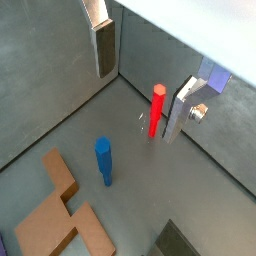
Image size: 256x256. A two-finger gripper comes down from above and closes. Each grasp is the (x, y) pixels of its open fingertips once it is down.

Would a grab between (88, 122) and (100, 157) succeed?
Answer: No

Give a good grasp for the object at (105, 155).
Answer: [[90, 163], [118, 155]]

